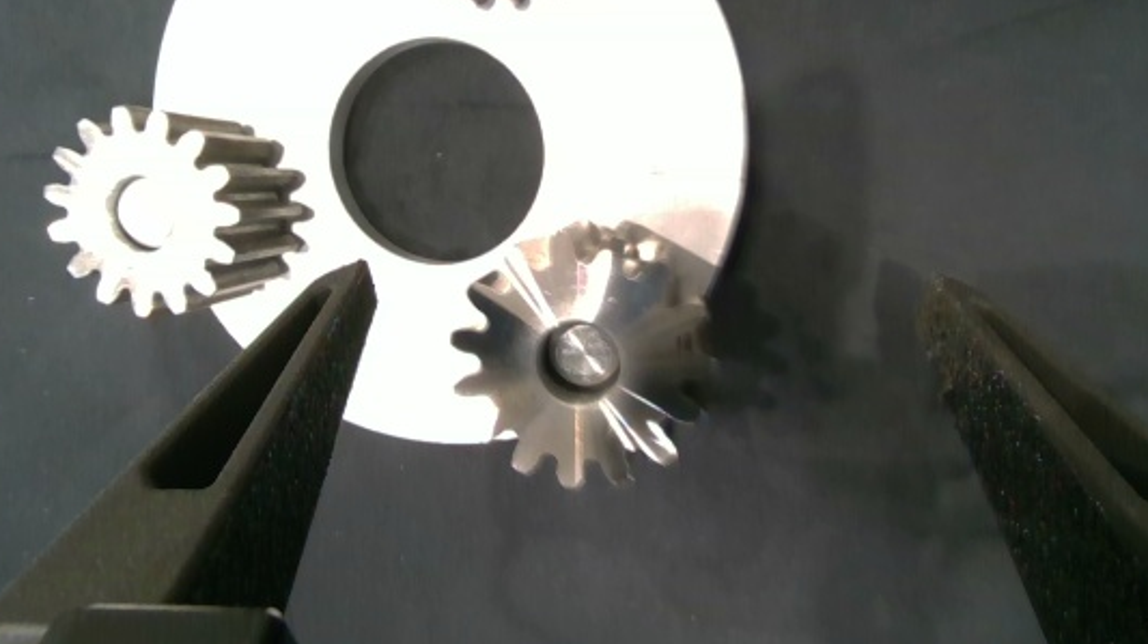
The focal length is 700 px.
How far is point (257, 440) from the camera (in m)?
0.082
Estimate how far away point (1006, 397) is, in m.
0.096
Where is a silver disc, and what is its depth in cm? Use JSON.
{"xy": [302, 1], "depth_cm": 15.4}
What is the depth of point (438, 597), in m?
0.187
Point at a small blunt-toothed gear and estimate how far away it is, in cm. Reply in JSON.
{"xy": [173, 199], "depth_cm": 13.9}
